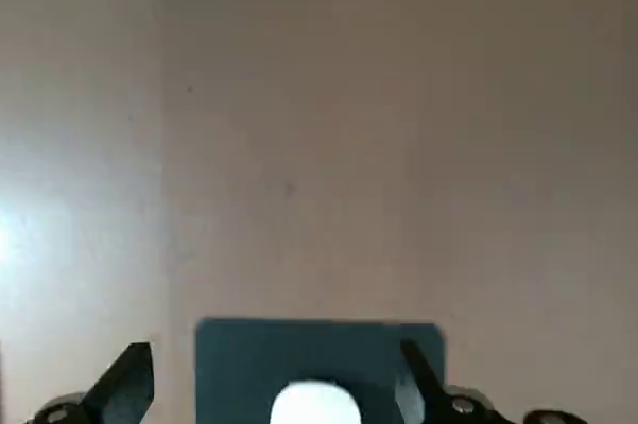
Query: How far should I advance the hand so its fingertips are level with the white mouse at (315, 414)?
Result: ~8.4 centimeters.
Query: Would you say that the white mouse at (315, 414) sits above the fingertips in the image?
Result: No.
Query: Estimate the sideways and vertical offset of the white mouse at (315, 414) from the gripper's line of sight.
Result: 1.8 centimeters to the right, then 8.7 centimeters down.
